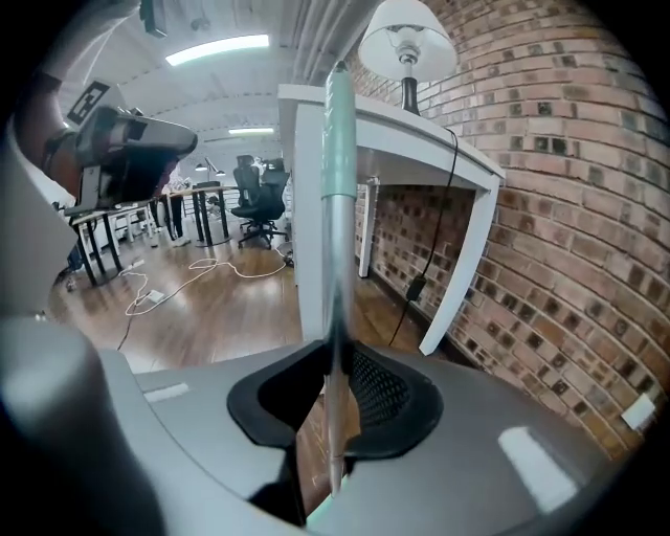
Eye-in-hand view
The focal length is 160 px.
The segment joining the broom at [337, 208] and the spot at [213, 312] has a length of one hundred four centimetres.
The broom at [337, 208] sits ten centimetres from the camera.
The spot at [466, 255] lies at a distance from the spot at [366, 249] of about seventy-five centimetres.
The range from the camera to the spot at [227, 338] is sixty-three centimetres.
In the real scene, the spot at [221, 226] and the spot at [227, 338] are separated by two hundred ninety-five centimetres, point to point.
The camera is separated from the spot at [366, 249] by one hundred fourteen centimetres.
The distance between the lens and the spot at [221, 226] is two hundred seventy centimetres.
